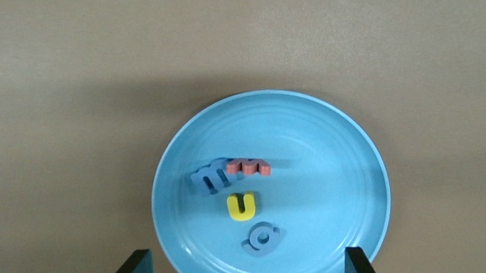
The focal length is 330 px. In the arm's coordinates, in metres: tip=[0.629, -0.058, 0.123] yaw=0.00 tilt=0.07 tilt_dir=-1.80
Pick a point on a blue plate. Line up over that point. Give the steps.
Blue plate: at (324, 196)
Going straight down, the gripper lands at: (259, 177)
Offset right in the image ≈ 0.057 m
Offset up in the image ≈ -0.018 m
Image right, in the arm's axes = (cos(yaw), sin(yaw)) = (cos(0.00), sin(0.00)) = (1.000, 0.000)
Image up, in the arm's axes = (-sin(yaw), cos(yaw)) = (0.000, 1.000)
Move = offset right × image right + offset up × image up = 0.057 × (1.000, 0.000) + (-0.018) × (0.000, 1.000) = (0.057, -0.018) m
New position = tip + move = (0.629, -0.058) + (0.057, -0.018) = (0.686, -0.076) m
Length of the move = √(0.057² + (-0.018)²) = 0.060 m
Already lined up (within 0.02 m)? 0.060 ≥ 0.02, so no
